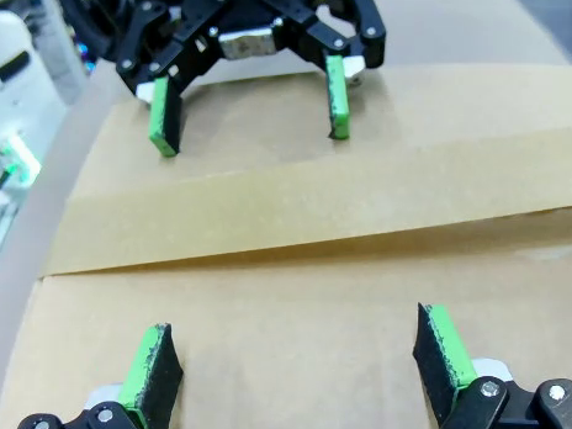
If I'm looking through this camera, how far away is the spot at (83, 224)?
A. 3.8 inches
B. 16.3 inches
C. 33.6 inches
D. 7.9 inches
D.
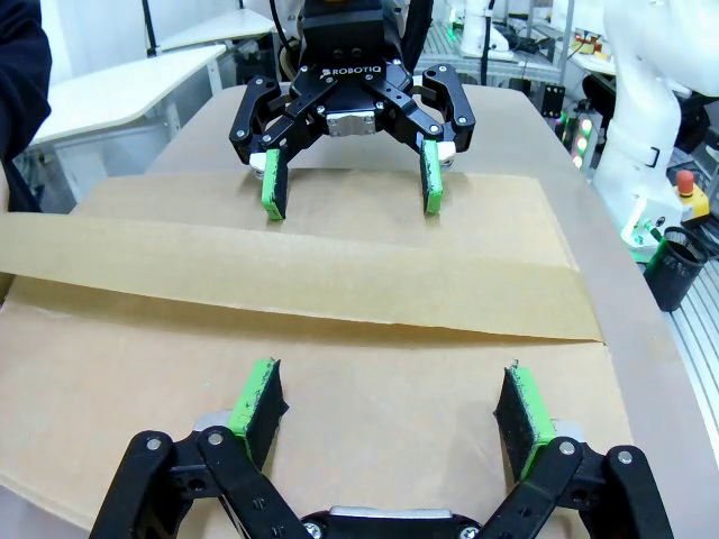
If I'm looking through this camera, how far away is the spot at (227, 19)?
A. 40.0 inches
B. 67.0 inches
B.
